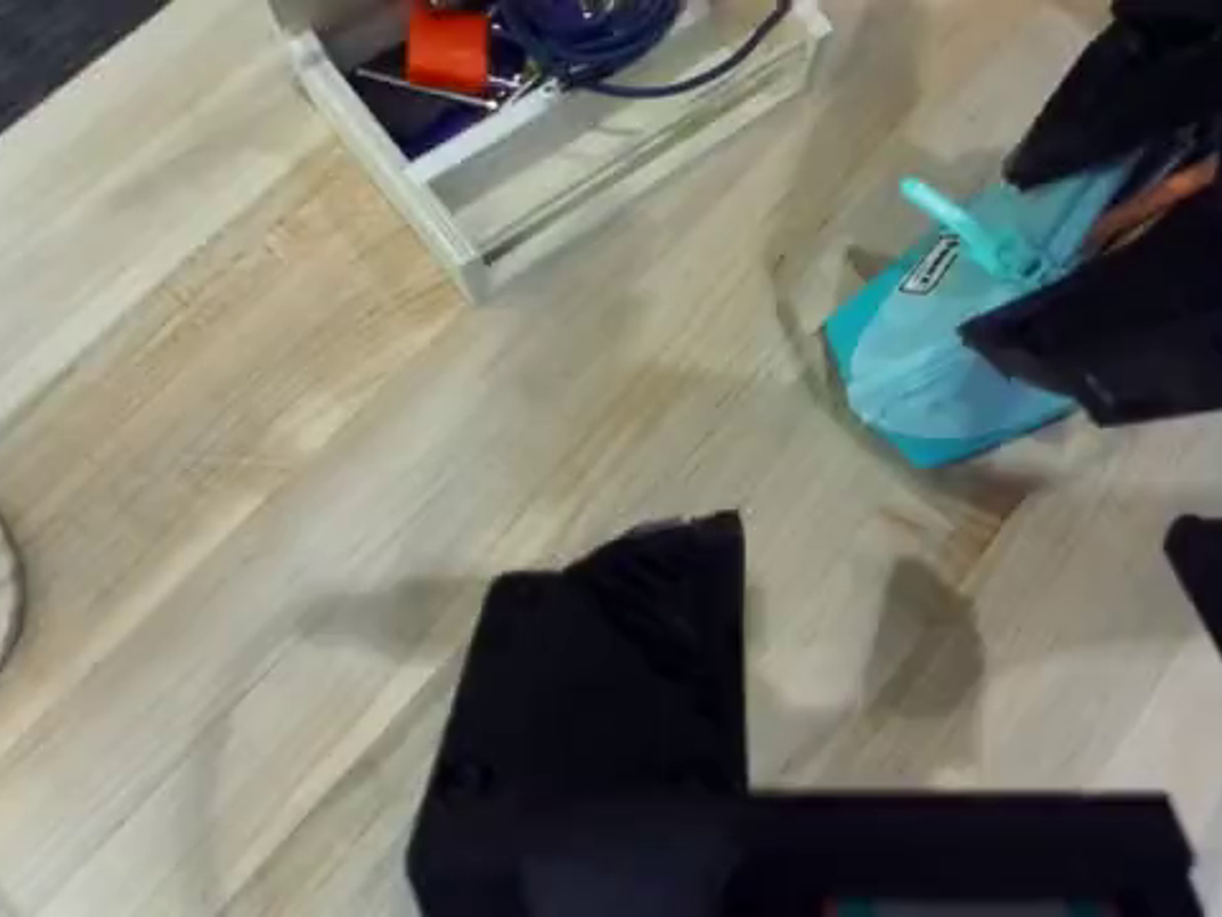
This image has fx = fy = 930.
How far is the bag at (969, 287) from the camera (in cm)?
36.6
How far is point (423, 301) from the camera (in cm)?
37.4
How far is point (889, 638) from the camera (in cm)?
37.4
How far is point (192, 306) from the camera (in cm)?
36.0
